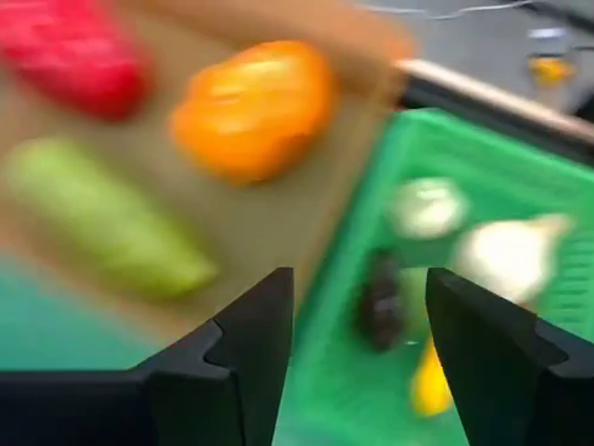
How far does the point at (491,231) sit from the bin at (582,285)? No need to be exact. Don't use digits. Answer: two inches
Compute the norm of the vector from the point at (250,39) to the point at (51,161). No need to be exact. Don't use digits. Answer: six inches
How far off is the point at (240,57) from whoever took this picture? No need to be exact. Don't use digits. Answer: eight inches
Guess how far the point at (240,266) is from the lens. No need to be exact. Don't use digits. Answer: nine inches
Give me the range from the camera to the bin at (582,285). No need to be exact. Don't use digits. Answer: seven inches
